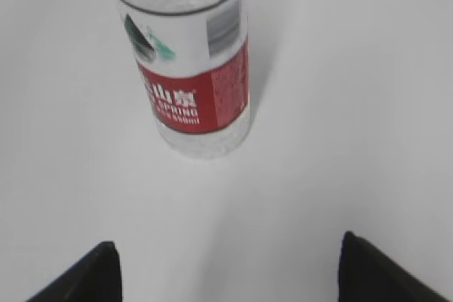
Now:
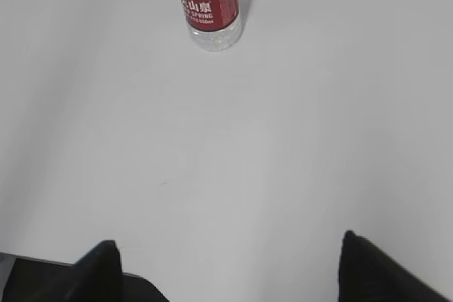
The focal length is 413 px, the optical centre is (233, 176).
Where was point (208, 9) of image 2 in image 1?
[191, 103]
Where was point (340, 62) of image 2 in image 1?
[426, 205]
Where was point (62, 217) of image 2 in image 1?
out of view
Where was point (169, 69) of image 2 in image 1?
[117, 187]
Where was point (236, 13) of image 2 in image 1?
[243, 106]
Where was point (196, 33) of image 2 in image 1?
[168, 132]
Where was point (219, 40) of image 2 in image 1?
[212, 145]
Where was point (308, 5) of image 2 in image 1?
[364, 89]
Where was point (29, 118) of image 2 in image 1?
out of view
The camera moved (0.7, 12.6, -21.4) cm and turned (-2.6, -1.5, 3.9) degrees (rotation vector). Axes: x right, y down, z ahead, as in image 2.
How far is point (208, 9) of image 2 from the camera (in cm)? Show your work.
In image 1: (191, 103)
Lens distortion: small
With the camera's turn undone = (191, 103) rotated by (2.6, 1.5, -3.9) degrees = (196, 86)
Disparity in y = 86 − 9 = 77 px
Pixels from centre = 86 − 176 = -90 px
Depth = (focal length × move down − pixels from centre × move ahead) / disparity = (413 × 12.6 − (-90) × (-21.4)) / 77 = (5203.8 − 1926) / 77 = 3277.8 / 77 = 42.6 cm
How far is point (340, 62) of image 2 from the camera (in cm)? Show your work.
In image 1: (426, 205)
Lens distortion: small
With the camera's turn undone = (426, 205) rotated by (2.6, 1.5, -3.9) degrees = (440, 173)
Disparity in y = 173 − 62 = 111 px
Pixels from centre = 173 − 176 = -3 px
Depth = (focal length × move down − pixels from centre × move ahead) / disparity = (413 × 12.6 − (-3) × (-21.4)) / 111 = (5203.8 − 64.2) / 111 = 5139.6 / 111 = 46.3 cm
